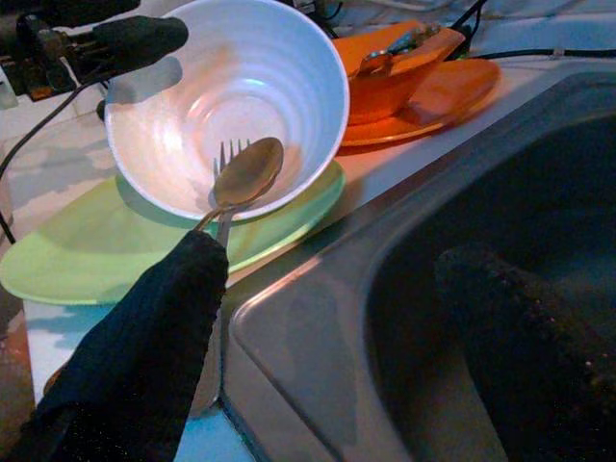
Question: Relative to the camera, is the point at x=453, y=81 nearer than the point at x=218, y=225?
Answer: no

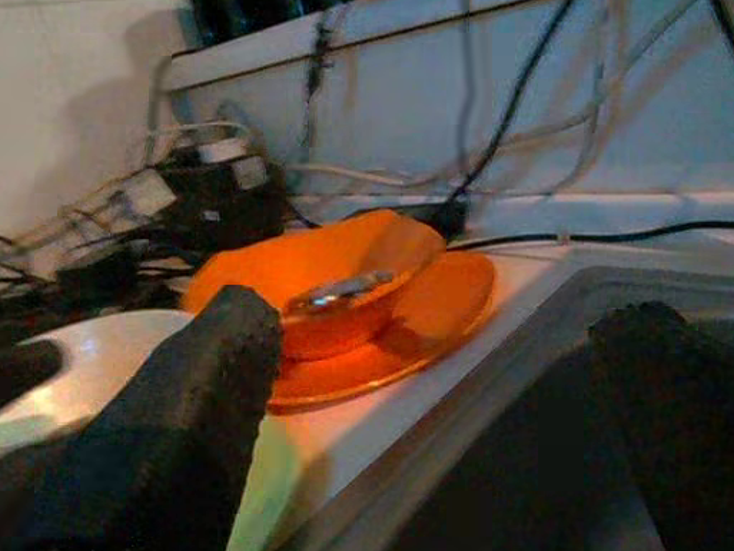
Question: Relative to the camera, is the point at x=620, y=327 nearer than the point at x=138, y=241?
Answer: yes

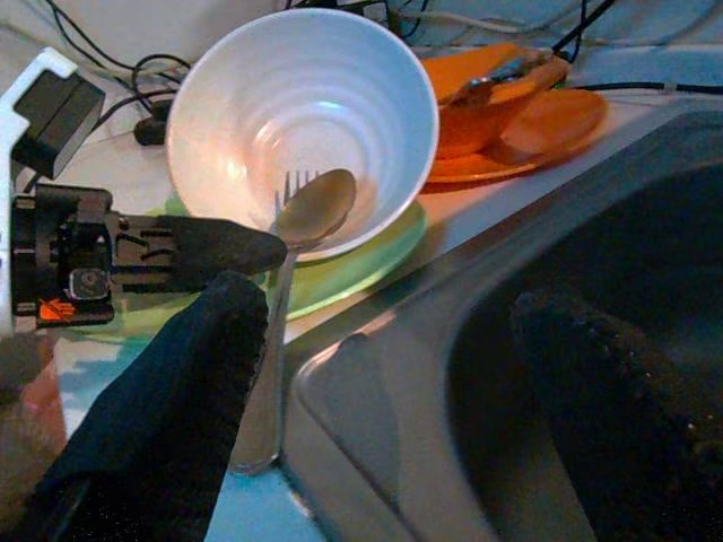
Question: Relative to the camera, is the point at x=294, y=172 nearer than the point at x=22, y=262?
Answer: no

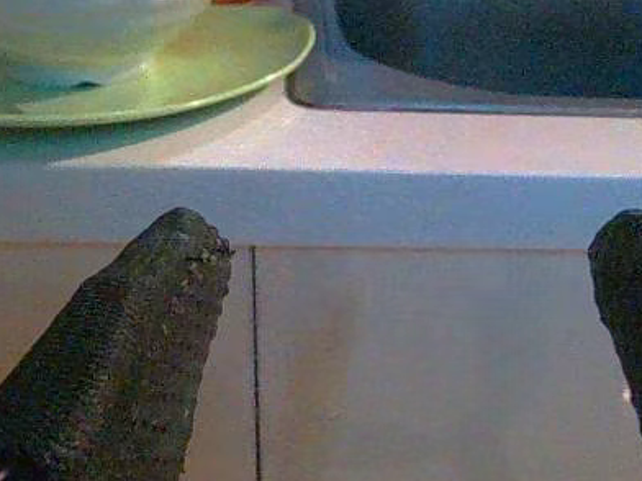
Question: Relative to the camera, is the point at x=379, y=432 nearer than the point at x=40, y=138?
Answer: no

